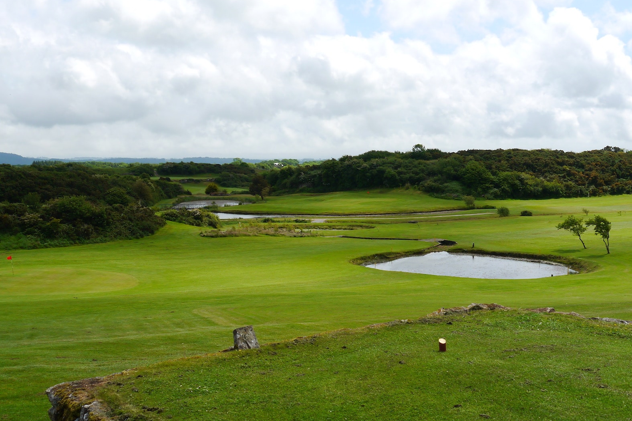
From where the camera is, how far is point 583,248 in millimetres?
50237

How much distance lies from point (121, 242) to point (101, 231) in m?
4.06

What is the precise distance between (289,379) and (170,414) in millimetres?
2615

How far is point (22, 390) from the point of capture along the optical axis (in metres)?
13.2

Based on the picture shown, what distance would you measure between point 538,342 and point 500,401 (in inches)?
185

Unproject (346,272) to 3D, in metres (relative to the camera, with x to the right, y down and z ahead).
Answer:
(2.62, 5.35, 40.88)

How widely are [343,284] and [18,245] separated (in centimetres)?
3985

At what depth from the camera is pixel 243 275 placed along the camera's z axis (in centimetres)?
3886

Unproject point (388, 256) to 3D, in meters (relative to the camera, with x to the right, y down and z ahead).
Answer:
(7.64, 4.87, 50.39)

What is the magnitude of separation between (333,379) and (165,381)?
11.5 ft

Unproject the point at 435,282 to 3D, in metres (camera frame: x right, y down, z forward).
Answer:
(8.67, 5.23, 34.62)

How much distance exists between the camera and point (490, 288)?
30.7 metres

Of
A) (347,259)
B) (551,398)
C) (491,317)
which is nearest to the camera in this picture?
(551,398)

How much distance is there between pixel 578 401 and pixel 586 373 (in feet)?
5.64

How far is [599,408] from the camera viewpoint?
27.5 ft

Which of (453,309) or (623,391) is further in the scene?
(453,309)

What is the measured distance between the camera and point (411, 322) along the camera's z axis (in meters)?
15.2

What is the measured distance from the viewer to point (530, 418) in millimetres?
8154

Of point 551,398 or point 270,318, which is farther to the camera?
point 270,318

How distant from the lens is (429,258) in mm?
51191

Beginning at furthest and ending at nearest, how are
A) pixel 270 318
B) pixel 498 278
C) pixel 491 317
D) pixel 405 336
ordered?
pixel 498 278, pixel 270 318, pixel 491 317, pixel 405 336

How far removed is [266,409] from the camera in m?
8.54
